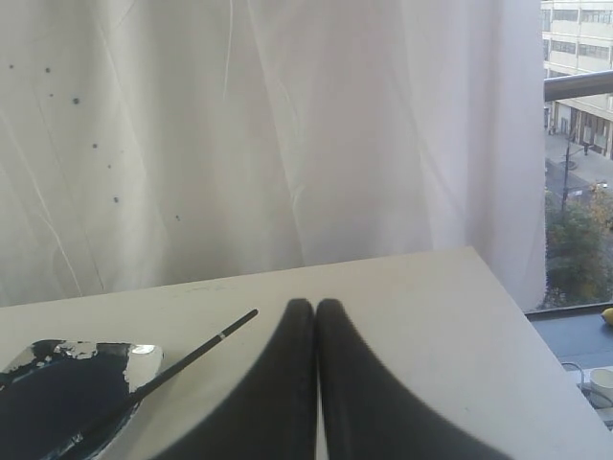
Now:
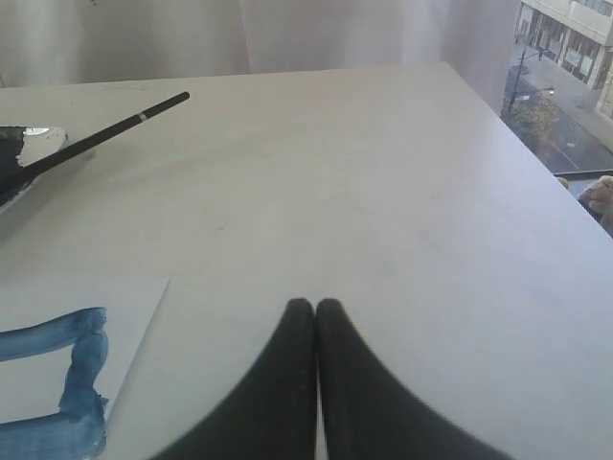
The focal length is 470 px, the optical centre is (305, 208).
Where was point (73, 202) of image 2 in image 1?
[170, 420]
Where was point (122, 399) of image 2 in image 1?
out of view
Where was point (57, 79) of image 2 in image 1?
[147, 277]
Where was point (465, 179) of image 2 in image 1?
[495, 384]
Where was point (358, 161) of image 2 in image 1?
[400, 365]
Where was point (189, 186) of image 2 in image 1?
hidden
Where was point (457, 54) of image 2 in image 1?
[482, 233]
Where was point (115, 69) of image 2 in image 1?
[193, 266]
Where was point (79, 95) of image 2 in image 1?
[167, 299]
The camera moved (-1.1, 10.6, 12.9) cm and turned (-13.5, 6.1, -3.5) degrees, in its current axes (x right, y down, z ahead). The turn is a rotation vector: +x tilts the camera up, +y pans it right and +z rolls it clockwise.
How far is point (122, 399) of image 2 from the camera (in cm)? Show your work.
Match in image 1: out of view, so can't triangulate
Depth by eye ≈ 27.7 cm
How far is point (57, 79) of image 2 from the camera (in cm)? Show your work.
Match in image 1: (147, 277)
Lens distortion: small
Corrected for the turn = (147, 277) rotated by (13.5, -6.1, 3.5) degrees = (89, 154)
Parallax in y = 154 − 79 = 75 px
Pixels from centre = 154 − 208 = -54 px
Depth = (focal length × move down − pixels from centre × move ahead) ÷ parallax = (470 × 10.6 − (-54) × 12.9) ÷ 75 = (4982 − (-696.6)) ÷ 75 = 5678.6 ÷ 75 = 75.7 cm
